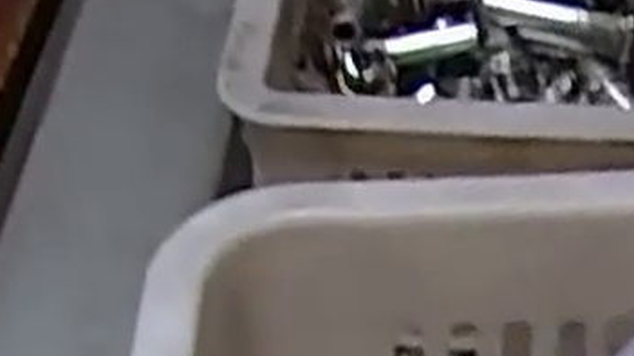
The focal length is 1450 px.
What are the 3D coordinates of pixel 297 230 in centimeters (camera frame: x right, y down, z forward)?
(-0.6, 1.5, 41.8)

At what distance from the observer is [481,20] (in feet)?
2.187

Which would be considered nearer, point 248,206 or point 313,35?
point 248,206

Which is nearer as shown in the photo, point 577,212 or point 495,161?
point 577,212

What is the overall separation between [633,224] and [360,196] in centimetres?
7.8

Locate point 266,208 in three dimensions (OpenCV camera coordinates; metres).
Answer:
(-0.015, 0.009, 0.419)

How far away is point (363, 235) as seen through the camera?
16.60 inches

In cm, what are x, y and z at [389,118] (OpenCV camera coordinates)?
(2.5, -2.0, 49.6)

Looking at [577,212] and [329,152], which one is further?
[329,152]

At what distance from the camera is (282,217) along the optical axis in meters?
0.418

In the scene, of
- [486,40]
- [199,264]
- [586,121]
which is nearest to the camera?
[199,264]

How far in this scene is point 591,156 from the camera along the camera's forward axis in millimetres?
496

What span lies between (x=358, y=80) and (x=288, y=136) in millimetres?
150

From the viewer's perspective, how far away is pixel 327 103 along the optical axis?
0.496 meters

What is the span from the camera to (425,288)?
0.435m

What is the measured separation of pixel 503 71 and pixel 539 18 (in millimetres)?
39

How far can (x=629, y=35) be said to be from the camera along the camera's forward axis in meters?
0.628

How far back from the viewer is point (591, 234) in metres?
0.423

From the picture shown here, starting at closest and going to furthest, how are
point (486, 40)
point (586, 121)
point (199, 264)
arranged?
point (199, 264)
point (586, 121)
point (486, 40)

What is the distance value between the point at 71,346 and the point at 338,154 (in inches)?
5.12

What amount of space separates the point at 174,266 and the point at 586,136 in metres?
0.162

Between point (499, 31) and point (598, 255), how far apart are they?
249 mm

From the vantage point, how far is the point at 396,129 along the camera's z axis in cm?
50.0
